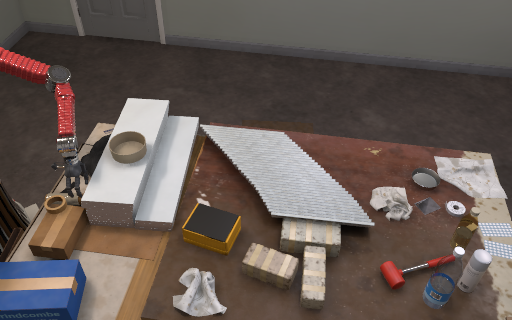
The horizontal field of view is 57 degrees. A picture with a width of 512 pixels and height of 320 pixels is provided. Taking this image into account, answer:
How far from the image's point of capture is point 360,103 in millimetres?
3959

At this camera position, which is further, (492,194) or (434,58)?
(434,58)

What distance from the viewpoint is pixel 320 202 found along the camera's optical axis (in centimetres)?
196.4

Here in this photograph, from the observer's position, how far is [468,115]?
3.867 m

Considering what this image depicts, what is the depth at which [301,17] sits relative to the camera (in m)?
4.223

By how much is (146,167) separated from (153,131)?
0.790 feet

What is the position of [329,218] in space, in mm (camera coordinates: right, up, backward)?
(299, -238, -1903)

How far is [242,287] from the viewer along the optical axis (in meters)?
1.799

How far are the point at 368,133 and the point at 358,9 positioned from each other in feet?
3.890

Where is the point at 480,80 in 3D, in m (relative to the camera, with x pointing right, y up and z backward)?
(2.041, 0.723, -4.251)

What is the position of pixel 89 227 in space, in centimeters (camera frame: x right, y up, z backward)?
(-72.2, -29.3, -202.8)

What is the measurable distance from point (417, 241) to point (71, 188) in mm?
1577

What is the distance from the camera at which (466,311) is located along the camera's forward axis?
174.4cm

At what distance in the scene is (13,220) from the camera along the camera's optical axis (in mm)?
2481

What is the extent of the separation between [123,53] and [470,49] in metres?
3.200

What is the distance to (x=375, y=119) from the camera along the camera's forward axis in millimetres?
3804

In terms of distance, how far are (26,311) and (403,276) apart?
1.398 meters

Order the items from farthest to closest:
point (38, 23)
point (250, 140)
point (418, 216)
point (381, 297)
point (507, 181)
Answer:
1. point (38, 23)
2. point (507, 181)
3. point (250, 140)
4. point (418, 216)
5. point (381, 297)

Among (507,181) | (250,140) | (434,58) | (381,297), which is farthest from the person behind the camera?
(434,58)

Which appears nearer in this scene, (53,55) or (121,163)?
(121,163)

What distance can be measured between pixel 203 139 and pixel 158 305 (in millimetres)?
983

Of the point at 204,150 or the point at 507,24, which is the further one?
the point at 507,24

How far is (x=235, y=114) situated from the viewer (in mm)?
3816
